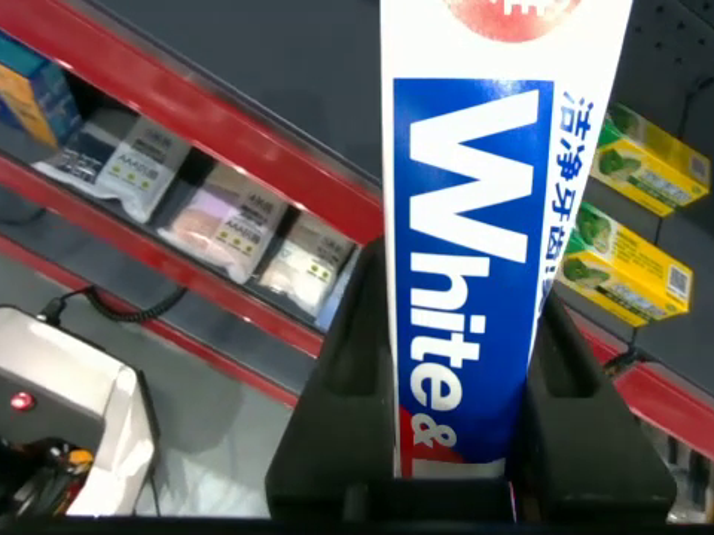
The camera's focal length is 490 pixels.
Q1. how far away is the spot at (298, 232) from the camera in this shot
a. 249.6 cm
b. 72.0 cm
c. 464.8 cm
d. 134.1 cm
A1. b

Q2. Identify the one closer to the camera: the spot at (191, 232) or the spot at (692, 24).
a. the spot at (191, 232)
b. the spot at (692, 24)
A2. b

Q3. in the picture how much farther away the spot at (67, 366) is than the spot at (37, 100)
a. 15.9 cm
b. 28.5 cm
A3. b

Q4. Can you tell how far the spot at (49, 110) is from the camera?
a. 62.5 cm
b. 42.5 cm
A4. a

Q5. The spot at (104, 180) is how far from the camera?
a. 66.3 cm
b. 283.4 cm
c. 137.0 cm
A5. a

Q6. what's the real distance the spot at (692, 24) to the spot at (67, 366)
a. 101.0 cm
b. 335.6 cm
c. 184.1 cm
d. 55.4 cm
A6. a

